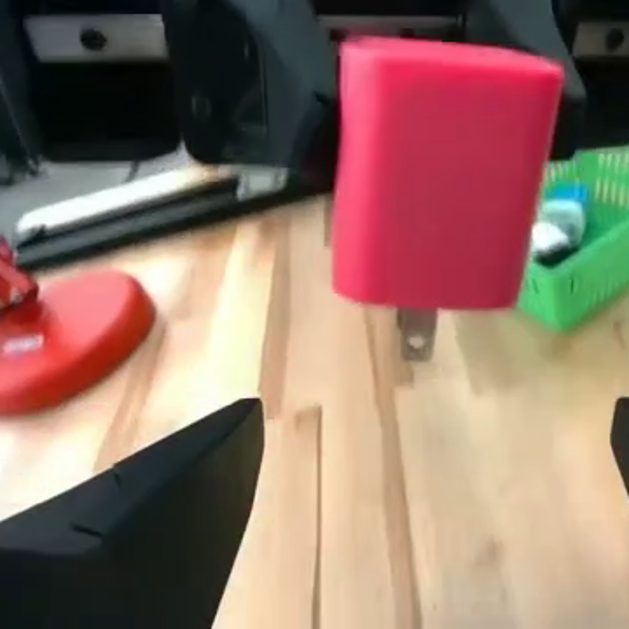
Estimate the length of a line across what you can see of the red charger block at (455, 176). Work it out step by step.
True span: about 3.0 cm
Edges: (338, 168), (540, 183)
Apparent span = sqrt((540 - 338)^2 + (183 - 168)^2) = 203 px
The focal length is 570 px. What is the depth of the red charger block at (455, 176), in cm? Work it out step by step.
Distance from the camera = focal length * true span / apparent span = 570 * 3.0 / 203 = 8.4 cm
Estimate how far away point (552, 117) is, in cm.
8.1
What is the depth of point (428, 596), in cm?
23.4
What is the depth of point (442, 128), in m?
0.079
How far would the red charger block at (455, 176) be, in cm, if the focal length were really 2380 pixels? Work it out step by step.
Distance from the camera = focal length * true span / apparent span = 2380 * 3.0 / 203 = 35.2 cm
